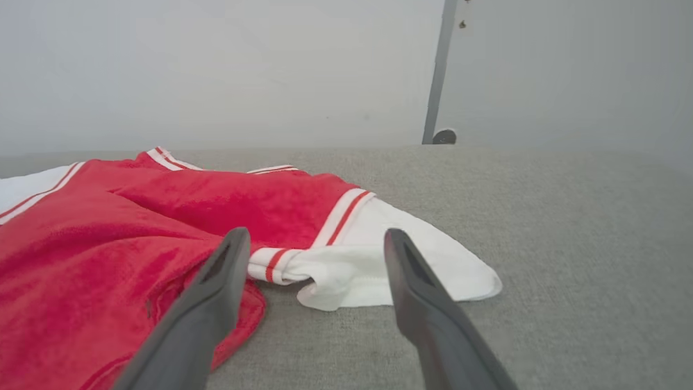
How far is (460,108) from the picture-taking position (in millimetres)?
593

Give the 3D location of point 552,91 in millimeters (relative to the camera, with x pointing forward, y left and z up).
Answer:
(584, -337, 170)

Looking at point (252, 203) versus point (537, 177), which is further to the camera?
point (537, 177)

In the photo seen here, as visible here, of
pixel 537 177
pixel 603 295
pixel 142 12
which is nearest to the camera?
pixel 603 295

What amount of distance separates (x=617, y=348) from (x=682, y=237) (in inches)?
5.76

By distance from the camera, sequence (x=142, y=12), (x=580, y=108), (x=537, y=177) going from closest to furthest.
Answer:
(x=537, y=177), (x=142, y=12), (x=580, y=108)

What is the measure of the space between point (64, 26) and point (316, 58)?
1.197ft

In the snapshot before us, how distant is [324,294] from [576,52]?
0.585 meters

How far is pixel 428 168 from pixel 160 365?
1.003ft

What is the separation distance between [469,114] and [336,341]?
50.7 centimetres

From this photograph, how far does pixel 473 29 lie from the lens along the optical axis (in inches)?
20.50

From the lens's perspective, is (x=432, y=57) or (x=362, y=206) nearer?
(x=362, y=206)

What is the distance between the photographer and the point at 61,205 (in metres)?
0.185

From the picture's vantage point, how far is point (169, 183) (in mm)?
250

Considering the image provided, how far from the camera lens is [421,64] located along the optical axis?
0.508m

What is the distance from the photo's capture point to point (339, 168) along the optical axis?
1.106ft

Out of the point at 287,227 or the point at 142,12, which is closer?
the point at 287,227

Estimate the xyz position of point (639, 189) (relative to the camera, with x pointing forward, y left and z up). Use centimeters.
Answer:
(33.6, -27.0, 0.6)

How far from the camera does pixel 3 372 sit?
0.134 m

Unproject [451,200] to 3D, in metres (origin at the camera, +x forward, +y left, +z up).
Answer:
(0.298, -0.087, -0.004)

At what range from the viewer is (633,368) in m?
0.195

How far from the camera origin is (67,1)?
1.356 feet

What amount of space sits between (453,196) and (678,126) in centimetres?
60.8
